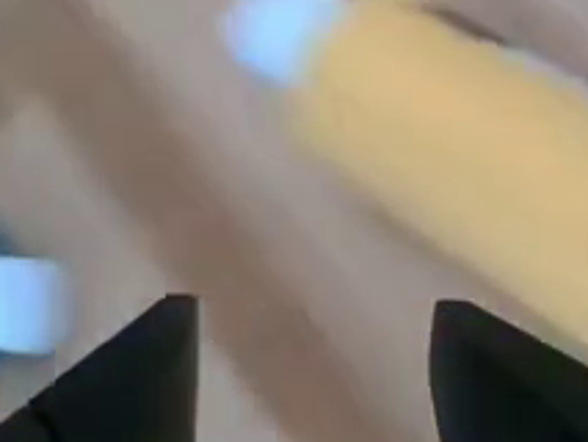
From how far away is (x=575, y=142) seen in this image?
18.9 cm

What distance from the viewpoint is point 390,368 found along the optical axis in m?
0.240

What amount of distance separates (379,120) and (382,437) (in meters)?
0.086

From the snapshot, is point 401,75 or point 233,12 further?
point 233,12

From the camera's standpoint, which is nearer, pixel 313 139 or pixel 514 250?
pixel 514 250

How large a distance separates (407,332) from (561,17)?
9.2 centimetres

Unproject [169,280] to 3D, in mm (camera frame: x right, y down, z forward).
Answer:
(-38, 18, 270)

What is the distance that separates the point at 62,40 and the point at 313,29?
4.84 inches

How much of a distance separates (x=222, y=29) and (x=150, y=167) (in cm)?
4.9

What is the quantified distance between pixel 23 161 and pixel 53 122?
17mm

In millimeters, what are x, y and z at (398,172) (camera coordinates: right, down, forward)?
(23, -11, 205)

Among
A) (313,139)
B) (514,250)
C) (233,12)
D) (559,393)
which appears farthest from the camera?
(233,12)

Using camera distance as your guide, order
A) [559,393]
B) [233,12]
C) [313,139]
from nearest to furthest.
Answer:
[559,393]
[313,139]
[233,12]

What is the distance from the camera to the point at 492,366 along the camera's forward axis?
0.290 feet

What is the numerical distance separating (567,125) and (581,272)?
31mm

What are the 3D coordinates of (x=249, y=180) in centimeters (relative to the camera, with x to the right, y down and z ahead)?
(-1.4, -1.2, 26.5)

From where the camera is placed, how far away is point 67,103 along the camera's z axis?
0.296 m

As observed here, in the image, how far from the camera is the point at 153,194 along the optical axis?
0.277 metres

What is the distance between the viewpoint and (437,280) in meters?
0.239

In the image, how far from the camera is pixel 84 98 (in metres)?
0.294

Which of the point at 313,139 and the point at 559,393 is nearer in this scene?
the point at 559,393

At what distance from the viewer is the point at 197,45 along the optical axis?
0.280 meters

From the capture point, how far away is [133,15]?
291 millimetres
